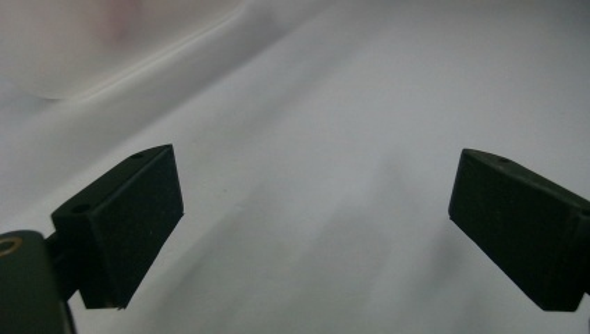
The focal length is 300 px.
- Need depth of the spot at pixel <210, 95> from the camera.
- 6.1 in.
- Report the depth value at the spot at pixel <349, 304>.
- 4.3 in.
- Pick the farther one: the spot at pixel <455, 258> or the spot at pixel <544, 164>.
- The spot at pixel <544, 164>.
